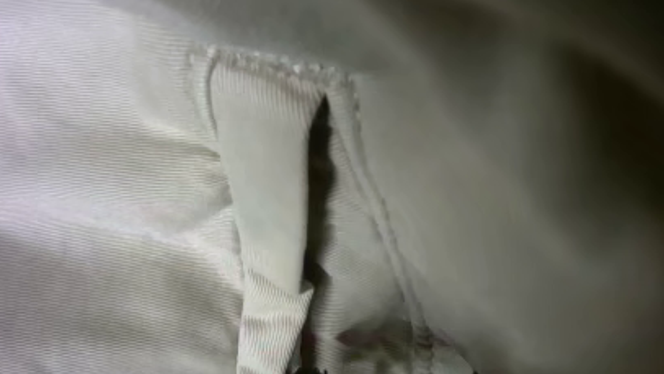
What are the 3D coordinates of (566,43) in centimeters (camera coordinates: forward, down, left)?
(7.2, -2.0, -3.3)

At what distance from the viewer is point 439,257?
0.090 meters

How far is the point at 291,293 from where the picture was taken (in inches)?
4.10

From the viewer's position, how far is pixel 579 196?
0.075 metres

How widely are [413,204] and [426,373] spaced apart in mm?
33

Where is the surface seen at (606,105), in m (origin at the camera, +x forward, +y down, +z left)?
(0.072, -0.012, -0.039)

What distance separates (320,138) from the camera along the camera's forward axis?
0.094 metres

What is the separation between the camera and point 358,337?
0.334 feet

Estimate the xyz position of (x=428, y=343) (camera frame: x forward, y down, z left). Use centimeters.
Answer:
(9.7, 2.9, -1.8)

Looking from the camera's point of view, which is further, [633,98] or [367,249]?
[367,249]

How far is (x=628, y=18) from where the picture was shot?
69 millimetres

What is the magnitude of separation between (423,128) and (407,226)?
1.8cm

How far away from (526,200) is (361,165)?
0.093ft

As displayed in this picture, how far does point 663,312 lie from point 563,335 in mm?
16

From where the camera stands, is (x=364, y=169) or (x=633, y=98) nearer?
(x=633, y=98)

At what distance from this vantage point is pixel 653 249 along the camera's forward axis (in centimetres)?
7.3

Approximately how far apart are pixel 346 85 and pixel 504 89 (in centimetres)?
2.6

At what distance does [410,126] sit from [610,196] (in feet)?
0.107

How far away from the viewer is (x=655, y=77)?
0.069 m

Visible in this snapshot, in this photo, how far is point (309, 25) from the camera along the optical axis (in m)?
0.090

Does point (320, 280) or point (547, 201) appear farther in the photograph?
point (320, 280)
